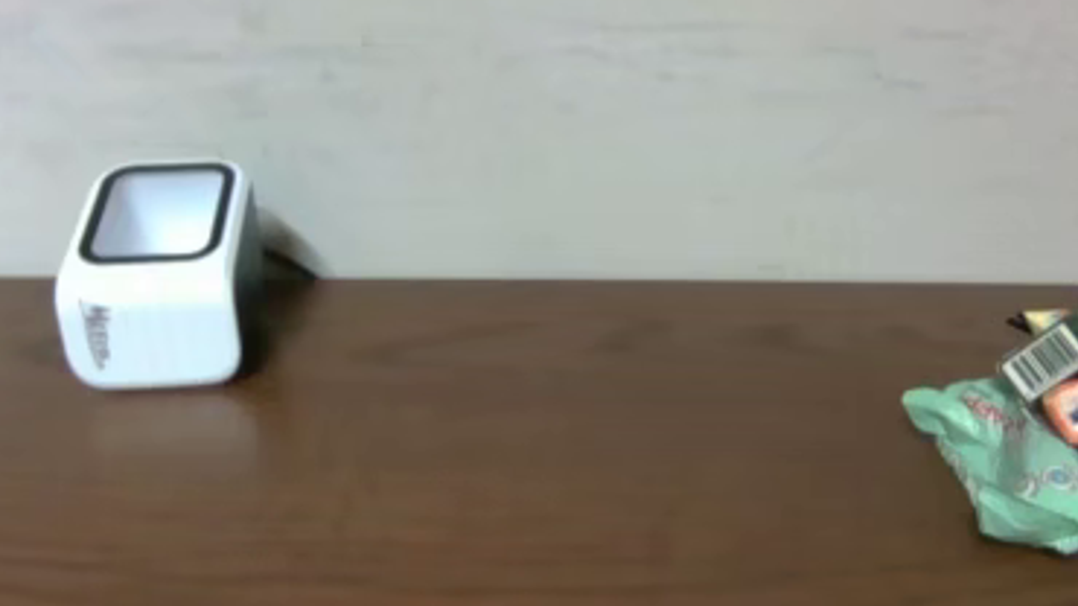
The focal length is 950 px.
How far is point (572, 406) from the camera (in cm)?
48.0
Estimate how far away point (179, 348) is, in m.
0.475
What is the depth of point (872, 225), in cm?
59.1
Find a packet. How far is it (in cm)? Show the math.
Location: (1044, 499)
Edge pixels: (998, 536), (1071, 446)
Size in the image = √((1071 - 998)² + (536 - 446)²) = 116 px
Real size ≈ 4.7 cm
Depth = focal length × real size / size in the image = 950 × 4.7 / 116 = 38.5 cm
